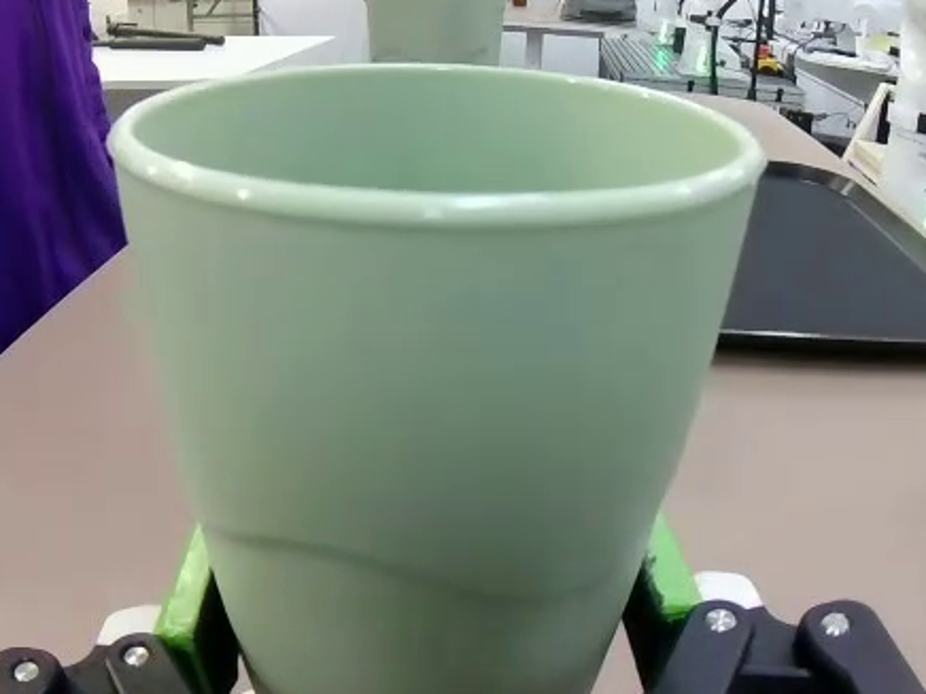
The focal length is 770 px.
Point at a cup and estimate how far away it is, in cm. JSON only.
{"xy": [434, 287], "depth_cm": 6.2}
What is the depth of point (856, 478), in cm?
27.1
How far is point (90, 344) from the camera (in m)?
0.353
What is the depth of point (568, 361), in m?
0.067
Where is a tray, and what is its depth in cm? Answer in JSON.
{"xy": [839, 279], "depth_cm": 44.9}
